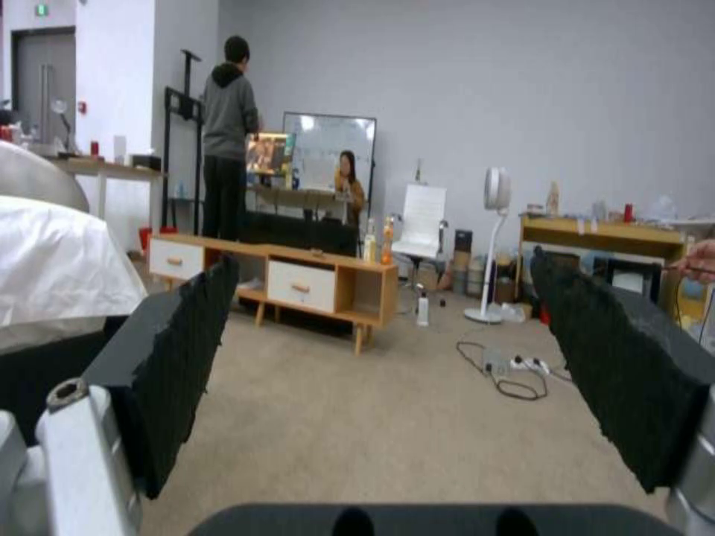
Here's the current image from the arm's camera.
Input: Going by depth from the camera, is pixel (123, 65) the nearer one relative to pixel (525, 330)? True or false?
Output: False
Input: Going by depth from the camera, is pixel (404, 414) the nearer one relative to pixel (433, 307)? True or false?
Output: True
Input: Going by depth from the camera, is pixel (150, 194) the nearer one relative to pixel (430, 482)? True or false?
Output: False
Input: i need the depth for pixel (660, 164)
Output: Roughly 4.01 meters
Input: Next, the distance between pixel (660, 164) and pixel (433, 307).
Output: Roughly 2.92 meters
